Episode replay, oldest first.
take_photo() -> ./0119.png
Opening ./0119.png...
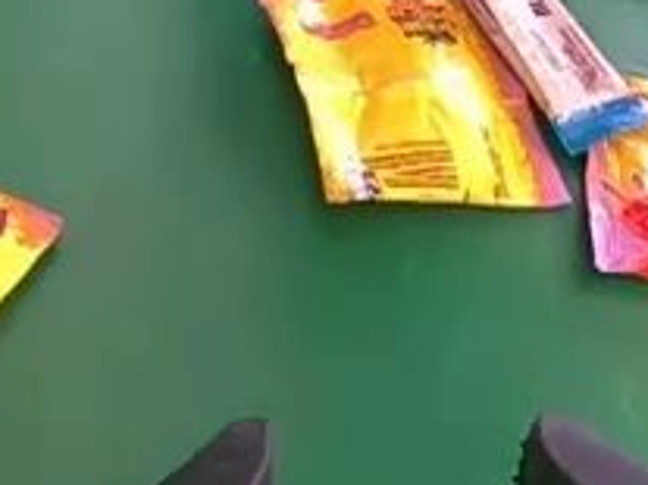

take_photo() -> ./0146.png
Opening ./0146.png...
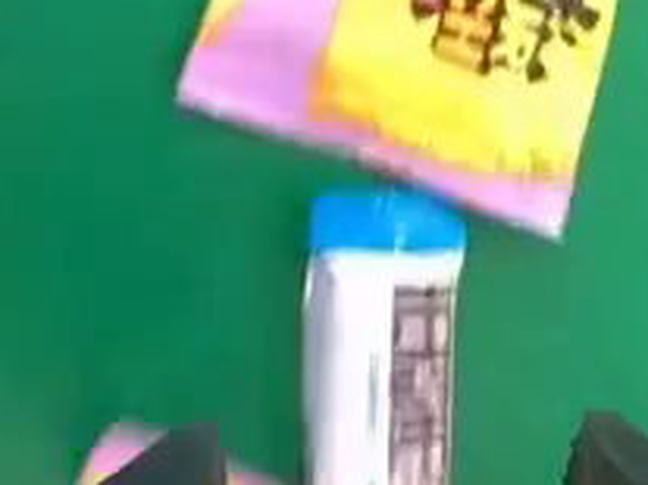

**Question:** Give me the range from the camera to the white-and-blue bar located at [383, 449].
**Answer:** around 7.9 inches

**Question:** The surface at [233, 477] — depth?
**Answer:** around 7.7 inches

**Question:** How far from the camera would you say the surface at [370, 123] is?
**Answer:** around 7.6 inches

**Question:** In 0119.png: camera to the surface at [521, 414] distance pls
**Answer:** around 9.9 inches

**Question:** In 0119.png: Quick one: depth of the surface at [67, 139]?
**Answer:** around 10.5 inches

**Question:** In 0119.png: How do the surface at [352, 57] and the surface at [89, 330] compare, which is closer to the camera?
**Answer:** the surface at [89, 330]

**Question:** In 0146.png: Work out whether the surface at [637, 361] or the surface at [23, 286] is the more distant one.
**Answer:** the surface at [637, 361]

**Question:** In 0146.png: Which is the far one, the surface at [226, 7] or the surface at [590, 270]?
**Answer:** the surface at [590, 270]

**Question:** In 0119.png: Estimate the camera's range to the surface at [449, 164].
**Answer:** around 11.1 inches

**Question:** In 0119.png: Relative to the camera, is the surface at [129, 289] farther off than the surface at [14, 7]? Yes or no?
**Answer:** no

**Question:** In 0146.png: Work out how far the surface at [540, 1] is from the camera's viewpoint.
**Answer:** around 7.7 inches

